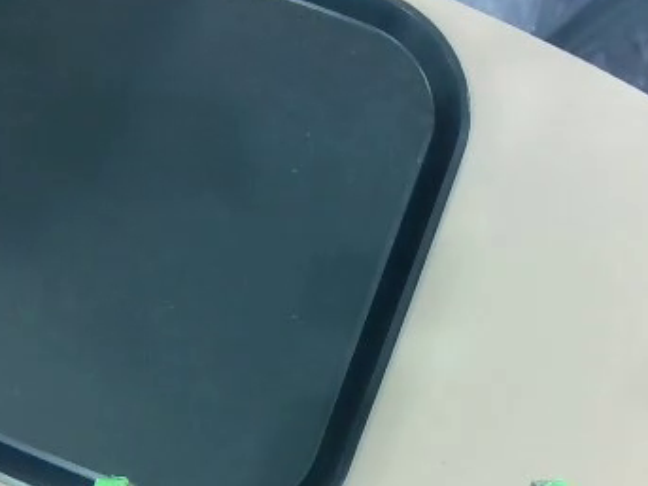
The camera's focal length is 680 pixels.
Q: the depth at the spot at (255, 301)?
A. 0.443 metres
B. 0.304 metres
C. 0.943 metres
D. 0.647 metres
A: B.
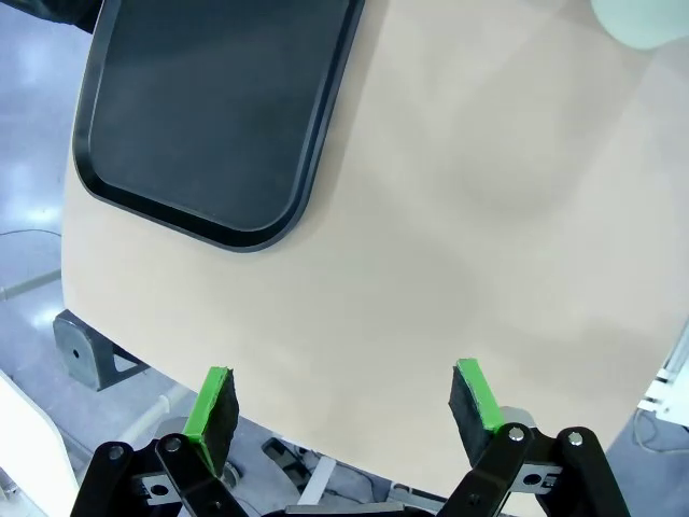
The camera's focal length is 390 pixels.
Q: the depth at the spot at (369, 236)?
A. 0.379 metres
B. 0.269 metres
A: B.
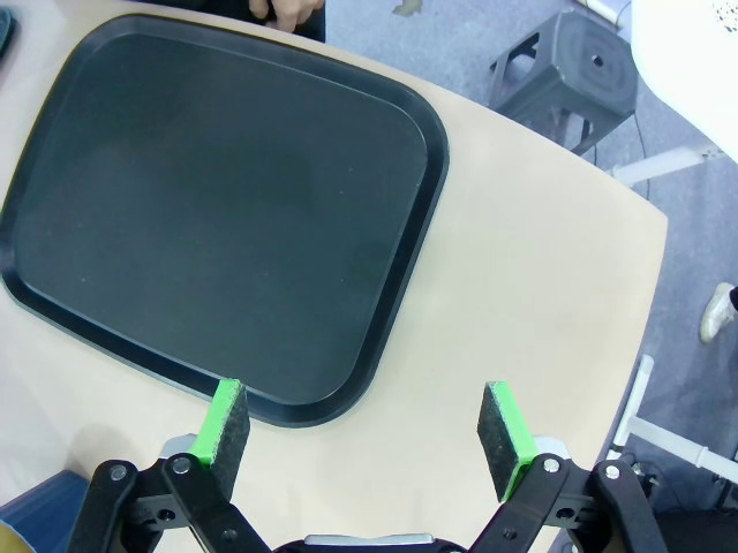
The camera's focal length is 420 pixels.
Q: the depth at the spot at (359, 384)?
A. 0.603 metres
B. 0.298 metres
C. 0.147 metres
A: B.
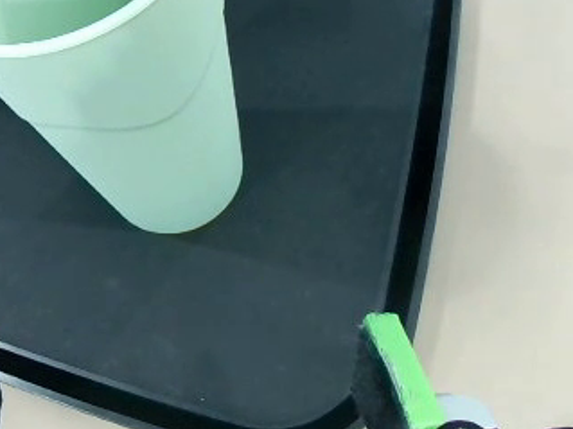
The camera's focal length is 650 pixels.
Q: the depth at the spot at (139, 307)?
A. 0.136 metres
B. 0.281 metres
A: B.
